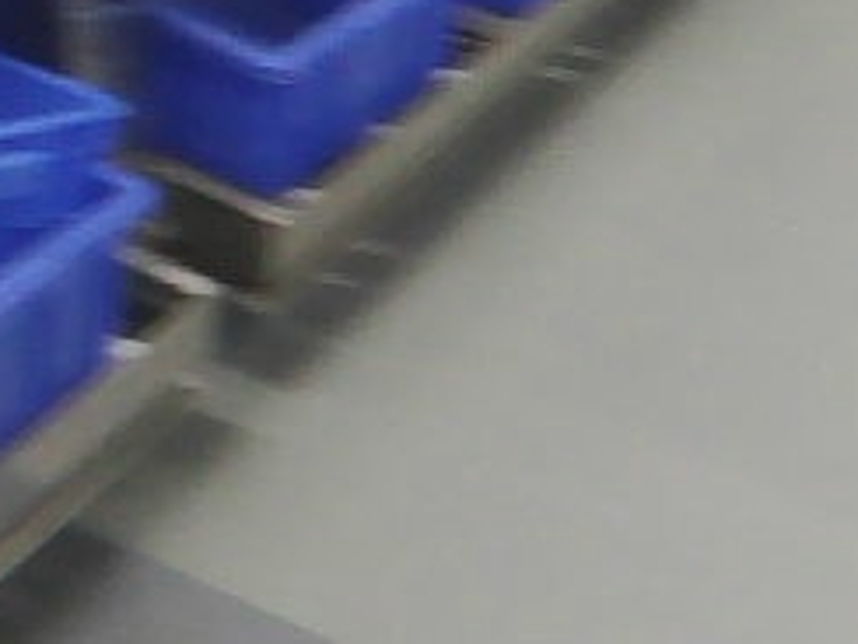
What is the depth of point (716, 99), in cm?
217.2
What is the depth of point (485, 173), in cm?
213.4
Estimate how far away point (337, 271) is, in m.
1.883
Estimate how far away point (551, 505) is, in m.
1.495
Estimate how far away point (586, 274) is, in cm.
185.7
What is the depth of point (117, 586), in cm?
142.5
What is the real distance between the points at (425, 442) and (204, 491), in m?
0.207
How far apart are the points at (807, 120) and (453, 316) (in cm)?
57.4
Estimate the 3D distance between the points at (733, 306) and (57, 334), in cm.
78.4
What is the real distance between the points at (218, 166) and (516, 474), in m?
0.382
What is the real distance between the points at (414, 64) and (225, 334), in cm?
33.8
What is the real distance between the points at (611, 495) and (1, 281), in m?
0.606
